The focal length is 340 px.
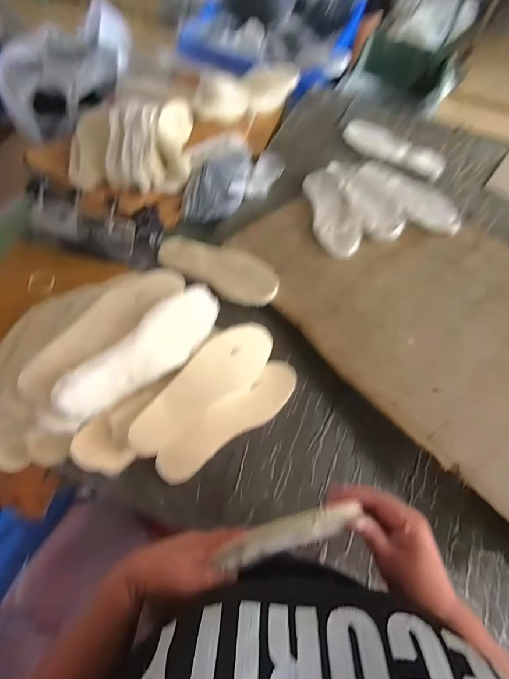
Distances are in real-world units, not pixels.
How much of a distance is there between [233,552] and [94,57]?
52.85 inches

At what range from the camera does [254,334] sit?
1.862 ft

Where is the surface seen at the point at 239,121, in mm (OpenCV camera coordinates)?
(-40, -593, 912)

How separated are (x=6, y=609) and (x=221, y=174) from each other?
1172mm

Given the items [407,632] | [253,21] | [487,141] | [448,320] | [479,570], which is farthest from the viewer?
[253,21]

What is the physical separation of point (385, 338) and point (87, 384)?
0.494 m

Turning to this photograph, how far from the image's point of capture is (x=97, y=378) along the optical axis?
18.38 inches

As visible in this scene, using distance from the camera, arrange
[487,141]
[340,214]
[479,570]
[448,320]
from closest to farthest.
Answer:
[479,570]
[448,320]
[340,214]
[487,141]

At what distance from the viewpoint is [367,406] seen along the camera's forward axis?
23.86 inches

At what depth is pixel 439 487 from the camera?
1.855 ft

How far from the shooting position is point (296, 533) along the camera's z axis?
34.2cm

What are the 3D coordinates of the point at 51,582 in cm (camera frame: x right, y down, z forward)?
(-54.9, 65.6, 90.7)

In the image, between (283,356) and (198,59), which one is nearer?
(283,356)

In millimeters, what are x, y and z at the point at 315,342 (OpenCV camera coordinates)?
(113, 5, 622)

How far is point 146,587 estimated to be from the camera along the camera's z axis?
1.108 feet

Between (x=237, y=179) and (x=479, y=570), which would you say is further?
(x=237, y=179)

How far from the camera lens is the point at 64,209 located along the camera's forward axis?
2.296 feet

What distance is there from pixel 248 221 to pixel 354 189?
25.9 cm

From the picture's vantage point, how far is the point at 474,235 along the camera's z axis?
0.708m

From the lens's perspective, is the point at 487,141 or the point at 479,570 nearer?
the point at 479,570

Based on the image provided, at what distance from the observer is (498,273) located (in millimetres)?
648

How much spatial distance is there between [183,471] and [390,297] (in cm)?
49.1

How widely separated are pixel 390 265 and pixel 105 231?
0.583 m
